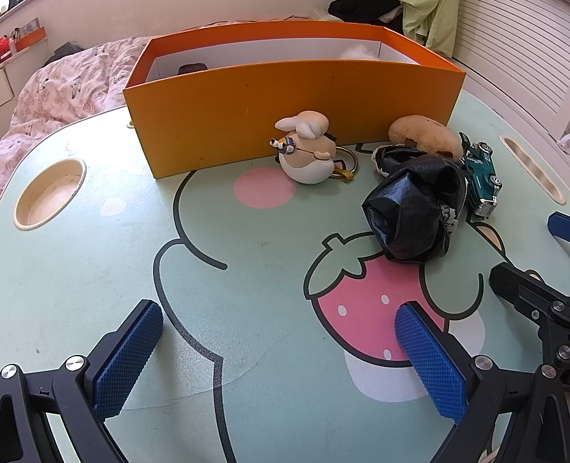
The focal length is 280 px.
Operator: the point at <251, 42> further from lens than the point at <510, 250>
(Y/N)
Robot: Y.
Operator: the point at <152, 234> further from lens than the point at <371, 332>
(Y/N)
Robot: Y.
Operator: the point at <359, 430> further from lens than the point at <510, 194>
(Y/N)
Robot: N.
